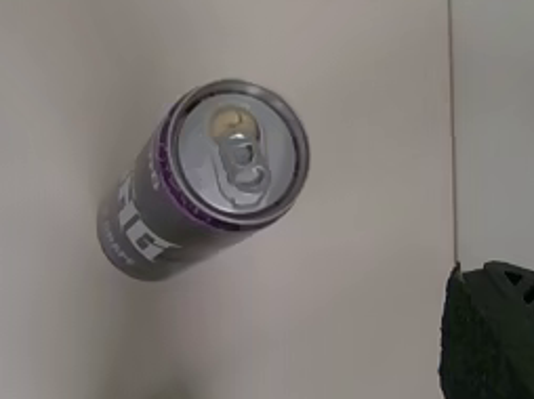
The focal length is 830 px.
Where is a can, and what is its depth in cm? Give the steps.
Location: (221, 169)
Opposite edges: (152, 135), (252, 235)
Apparent span = √((252 − 152)² + (235 − 135)²) = 141 px
Physical span ≈ 5.1 cm
Depth = focal length × physical span / apparent span = 830 × 5.1 / 141 = 30.0 cm
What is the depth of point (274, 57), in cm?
47.9
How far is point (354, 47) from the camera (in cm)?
49.6
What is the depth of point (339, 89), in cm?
48.7
